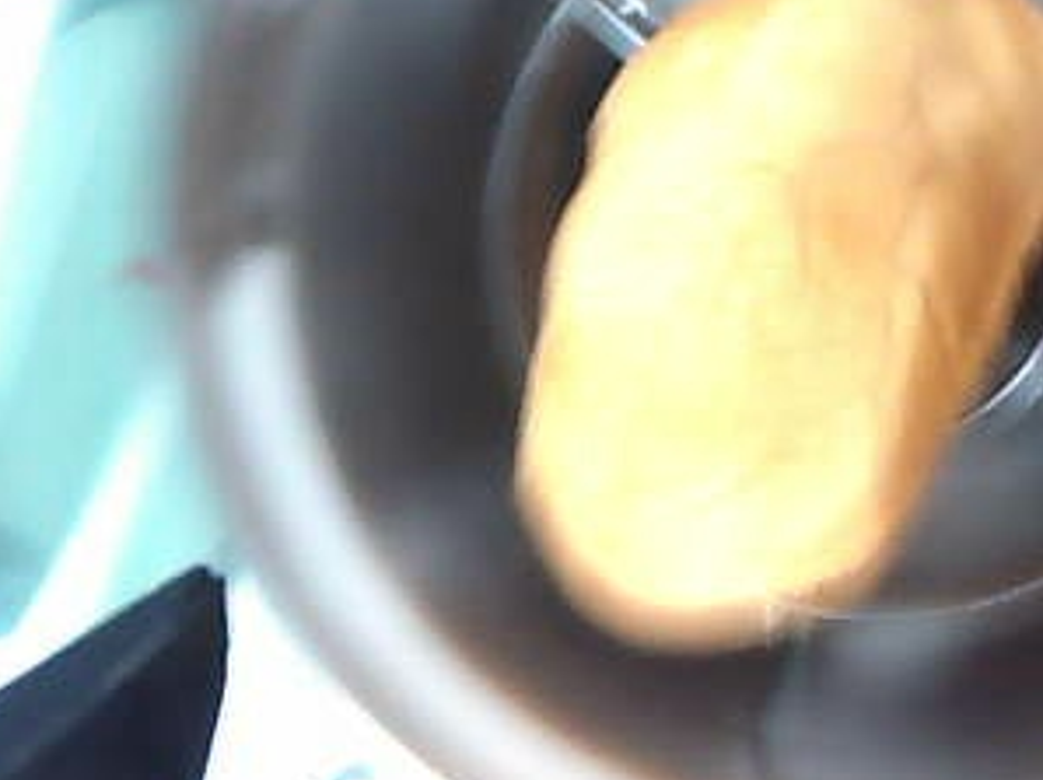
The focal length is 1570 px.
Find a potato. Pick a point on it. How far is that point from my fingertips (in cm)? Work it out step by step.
Where the fingertips would meet: pixel (695, 614), depth ≈ 12.3 cm
Potato: pixel (806, 225), depth ≈ 16.8 cm
Ahead = object depth - fingertip depth = 16.8 - 12.3 = 4.5 cm
Right of the fingertips ≈ 1.2 cm
Down from the fingertips ≈ -3.1 cm
Distance = √(ahead² + right² + down²) = √(4.5² + 1.2² + (-3.1)²) = 5.6 cm
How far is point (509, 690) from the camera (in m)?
0.181
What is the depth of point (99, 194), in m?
0.230
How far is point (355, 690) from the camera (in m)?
0.183
